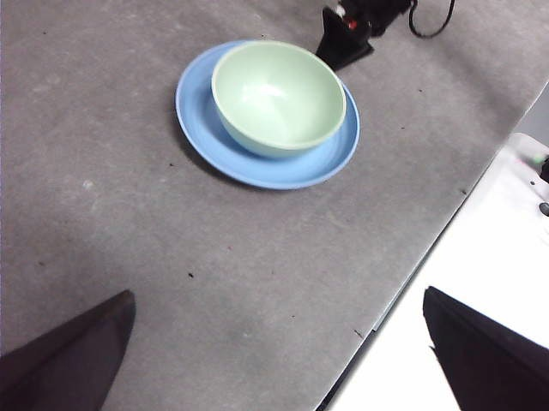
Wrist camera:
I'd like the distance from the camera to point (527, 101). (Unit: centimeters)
Approx. 56.1 cm
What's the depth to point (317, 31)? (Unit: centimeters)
Approx. 55.7 cm
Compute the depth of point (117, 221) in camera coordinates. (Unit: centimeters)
Approx. 36.1 cm
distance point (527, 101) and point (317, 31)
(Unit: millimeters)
Approx. 316 mm
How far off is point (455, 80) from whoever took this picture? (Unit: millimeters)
Approx. 555 mm
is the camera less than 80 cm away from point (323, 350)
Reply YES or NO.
YES
